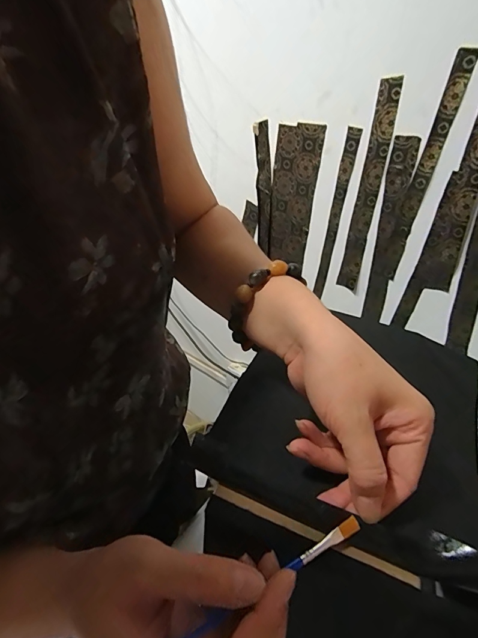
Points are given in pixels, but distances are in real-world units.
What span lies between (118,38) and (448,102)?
2.053ft

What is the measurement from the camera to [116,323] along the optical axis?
25.3 centimetres

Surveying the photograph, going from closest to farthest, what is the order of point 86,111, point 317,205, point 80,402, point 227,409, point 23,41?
point 23,41, point 86,111, point 80,402, point 227,409, point 317,205

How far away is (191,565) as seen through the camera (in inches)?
7.15

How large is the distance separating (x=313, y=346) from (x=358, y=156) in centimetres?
62.7

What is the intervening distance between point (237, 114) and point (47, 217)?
0.79 metres

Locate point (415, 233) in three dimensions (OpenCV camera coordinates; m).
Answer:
(0.352, -0.171, 0.722)

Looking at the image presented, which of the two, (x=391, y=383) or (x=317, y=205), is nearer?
(x=391, y=383)

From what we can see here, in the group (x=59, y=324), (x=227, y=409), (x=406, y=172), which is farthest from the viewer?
(x=406, y=172)

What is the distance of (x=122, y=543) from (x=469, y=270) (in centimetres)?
73.5

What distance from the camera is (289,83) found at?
30.74 inches

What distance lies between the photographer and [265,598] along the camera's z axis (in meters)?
0.18

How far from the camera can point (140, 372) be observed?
1.014 ft

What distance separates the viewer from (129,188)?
0.23 m

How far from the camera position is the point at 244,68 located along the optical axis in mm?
820

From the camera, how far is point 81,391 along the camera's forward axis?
0.26 m

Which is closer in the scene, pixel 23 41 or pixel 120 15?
pixel 23 41

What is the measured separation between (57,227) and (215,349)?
2.744 feet

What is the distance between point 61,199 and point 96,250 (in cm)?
3.5

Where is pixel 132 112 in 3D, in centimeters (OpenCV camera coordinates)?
(-6.5, -12.7, 22.2)

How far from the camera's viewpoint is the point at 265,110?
81.8cm

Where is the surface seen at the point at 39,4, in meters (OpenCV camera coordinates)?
(-0.092, -0.146, 0.168)
